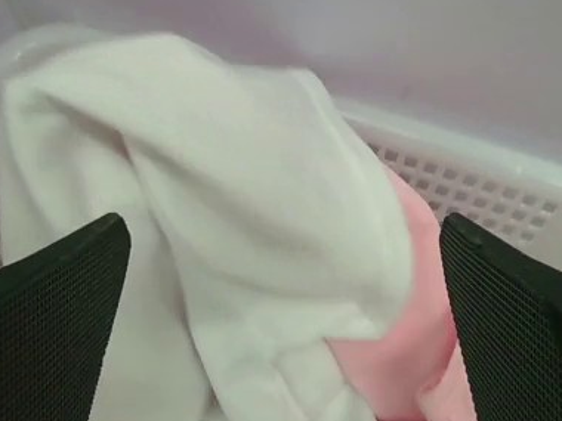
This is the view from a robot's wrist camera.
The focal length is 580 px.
Q1. If the pink shirt located at [405, 333] were shoved to the right across the picture, would it head toward the middle or the edge?
A1. The edge

Q2. If you cut the photo in half but wanted to keep the part of the pink shirt located at [405, 333], which half would you keep, left or right?
A2. Right

